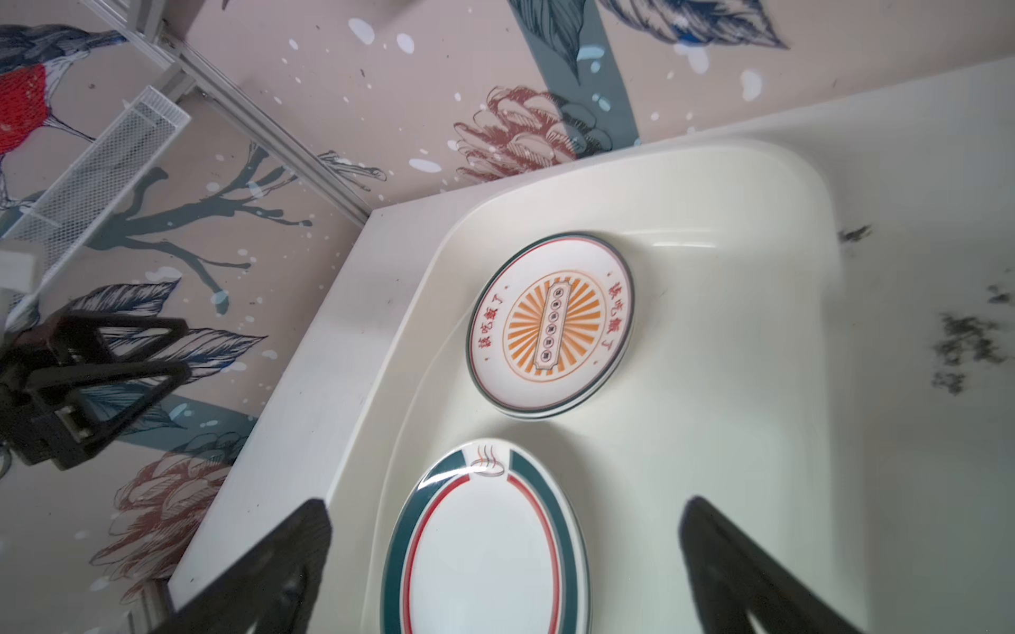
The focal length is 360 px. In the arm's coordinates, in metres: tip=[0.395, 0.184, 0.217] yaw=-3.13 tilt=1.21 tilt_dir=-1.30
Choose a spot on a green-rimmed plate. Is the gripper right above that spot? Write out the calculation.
Green-rimmed plate: at (482, 553)
Spot straight below the gripper: (674, 566)
Offset right in the image ≈ -0.144 m
Offset up in the image ≈ 0.015 m
Image right, in the arm's axes = (cos(yaw), sin(yaw)) = (cos(-3.13), sin(-3.13)) = (-1.000, -0.012)
Image up, in the arm's axes = (-sin(yaw), cos(yaw)) = (0.012, -1.000)
Move = offset right · image right + offset up · image up = -0.144 · (-1.000, -0.012) + 0.015 · (0.012, -1.000) = (0.144, -0.013) m
New position = tip + move = (0.395, 0.184) + (0.144, -0.013) = (0.539, 0.171) m
Distance to move = √(0.144² + (-0.013)²) = 0.145 m
Lined up (within 0.02 m)? 0.145 ≥ 0.02, so no
